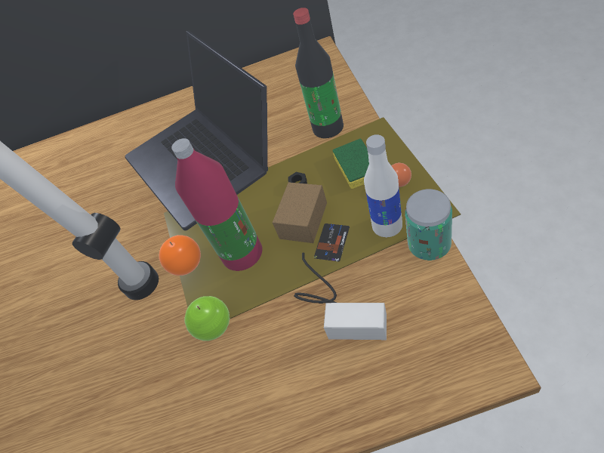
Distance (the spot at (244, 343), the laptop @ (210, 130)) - 60.0 centimetres.
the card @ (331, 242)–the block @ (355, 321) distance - 20.8 centimetres.
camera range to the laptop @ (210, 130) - 126.9 centimetres.
